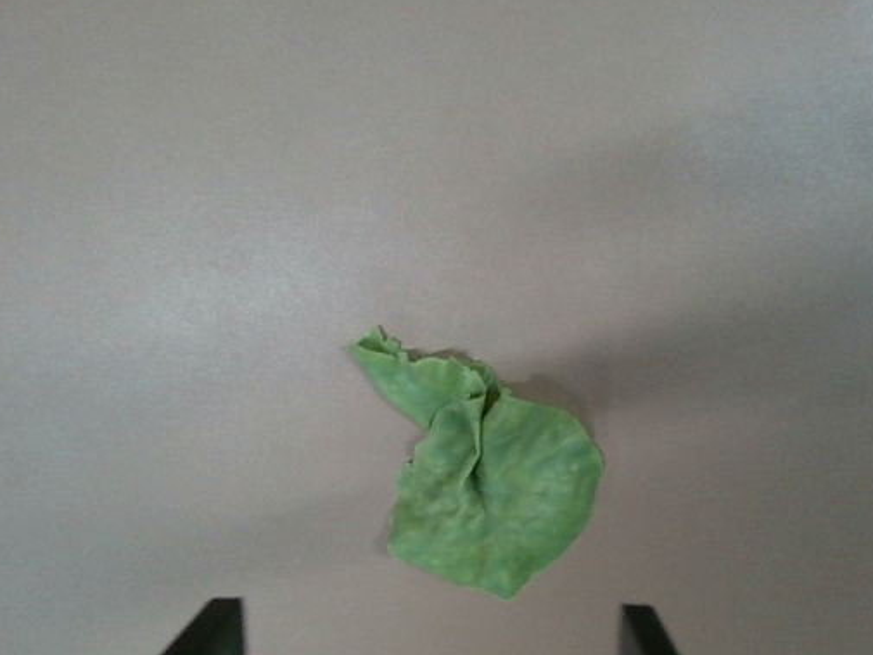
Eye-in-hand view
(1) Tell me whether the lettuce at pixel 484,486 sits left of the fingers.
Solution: no
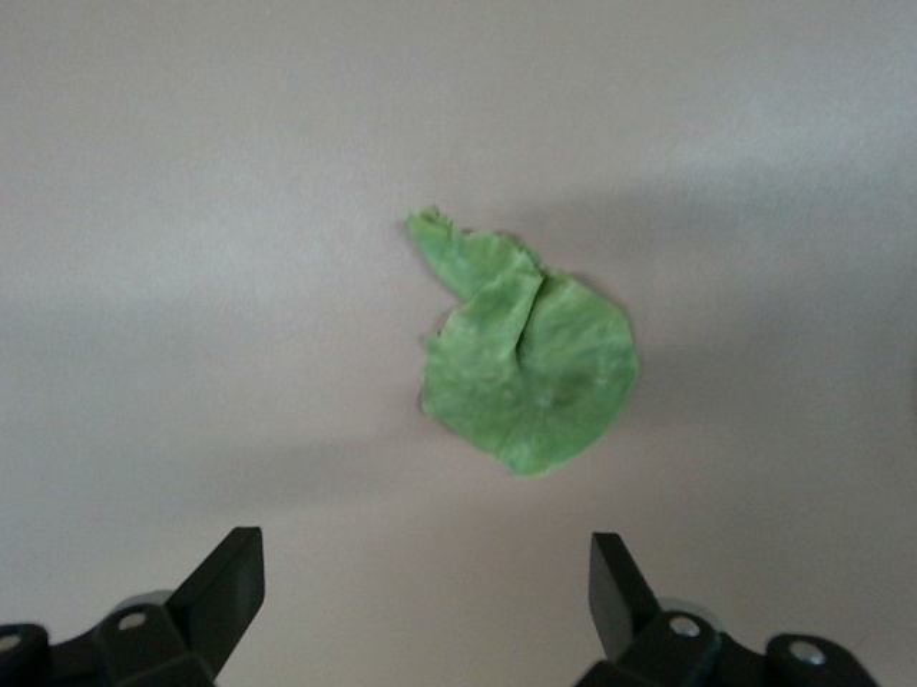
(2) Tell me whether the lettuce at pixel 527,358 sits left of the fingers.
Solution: no
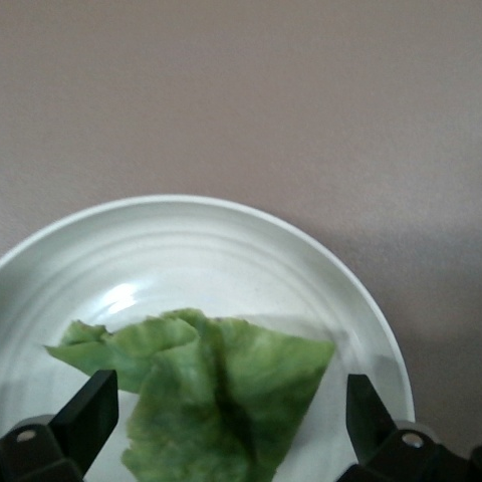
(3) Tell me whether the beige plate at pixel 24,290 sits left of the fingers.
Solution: yes
